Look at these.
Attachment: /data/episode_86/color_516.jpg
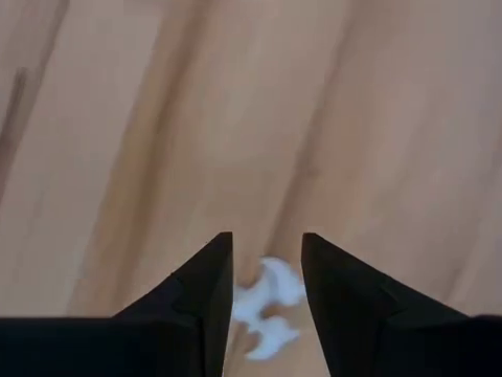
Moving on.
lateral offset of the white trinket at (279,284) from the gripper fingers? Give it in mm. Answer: right by 11 mm
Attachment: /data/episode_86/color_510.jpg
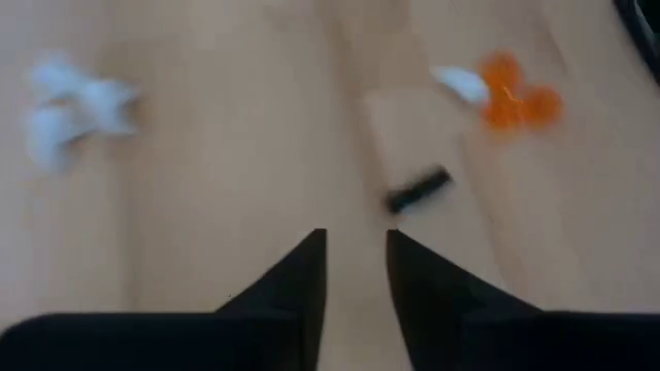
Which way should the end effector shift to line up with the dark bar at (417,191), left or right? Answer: right
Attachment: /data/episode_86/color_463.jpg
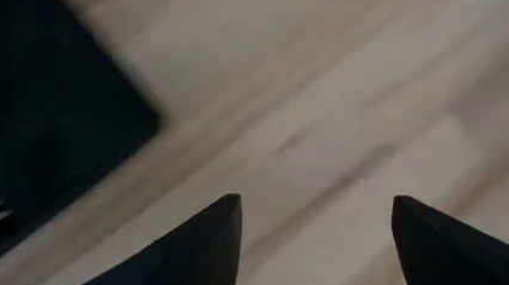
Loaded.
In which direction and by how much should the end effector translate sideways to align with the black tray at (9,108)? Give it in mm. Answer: left by 164 mm
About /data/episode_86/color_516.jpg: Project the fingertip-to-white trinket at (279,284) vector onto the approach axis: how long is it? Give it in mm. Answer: approx. 69 mm
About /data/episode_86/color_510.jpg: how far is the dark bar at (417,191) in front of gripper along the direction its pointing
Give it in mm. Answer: approx. 77 mm
